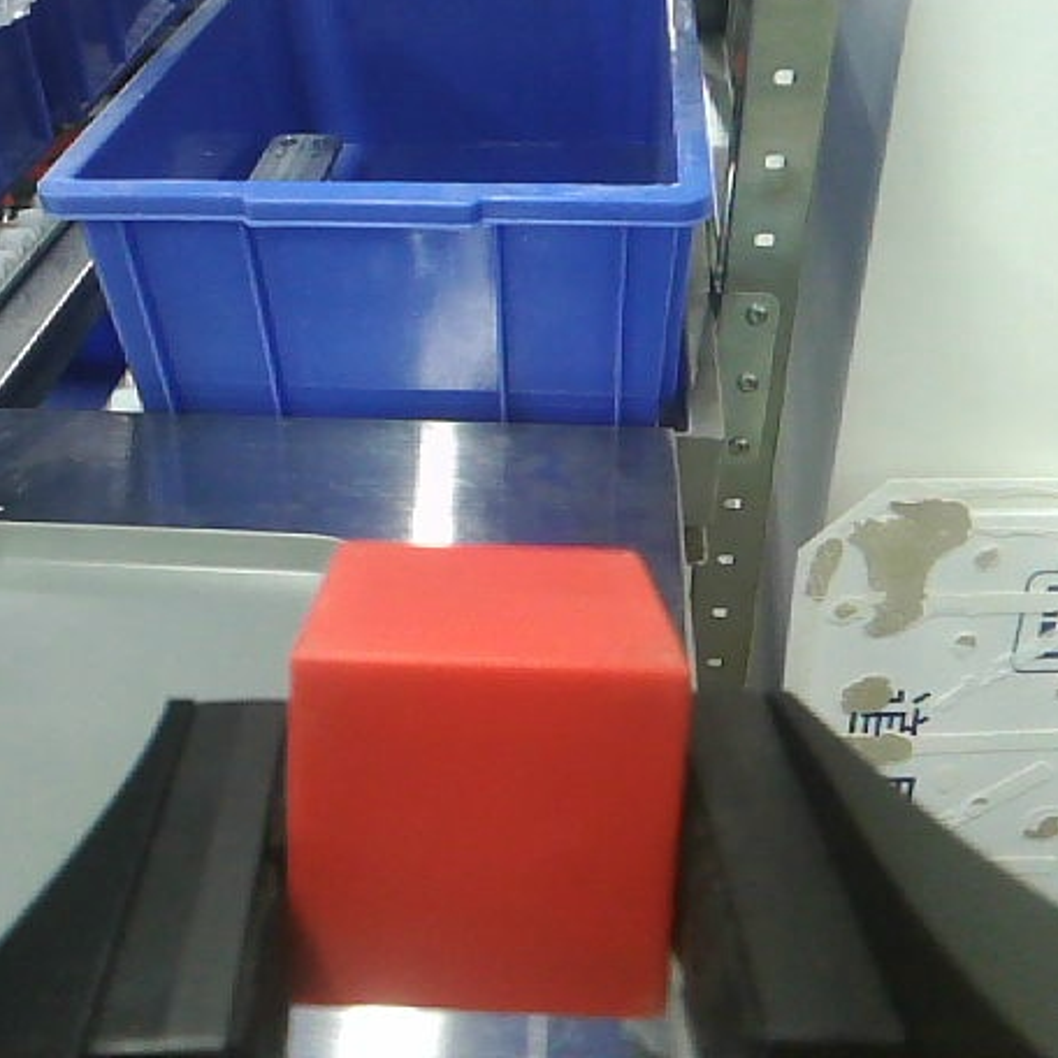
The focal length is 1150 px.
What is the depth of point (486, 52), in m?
0.981
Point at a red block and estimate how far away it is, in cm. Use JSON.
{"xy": [490, 715], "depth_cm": 9.1}
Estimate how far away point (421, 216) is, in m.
0.595
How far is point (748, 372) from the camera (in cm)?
75.9
